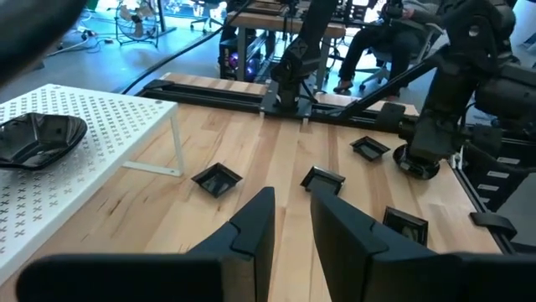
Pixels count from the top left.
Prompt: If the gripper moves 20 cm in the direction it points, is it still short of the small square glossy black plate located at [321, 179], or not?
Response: Yes.

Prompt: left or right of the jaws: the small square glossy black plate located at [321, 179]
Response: Right.

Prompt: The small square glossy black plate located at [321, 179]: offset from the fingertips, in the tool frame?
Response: Right by 8.0 cm, then down by 15.1 cm, then forward by 34.2 cm.

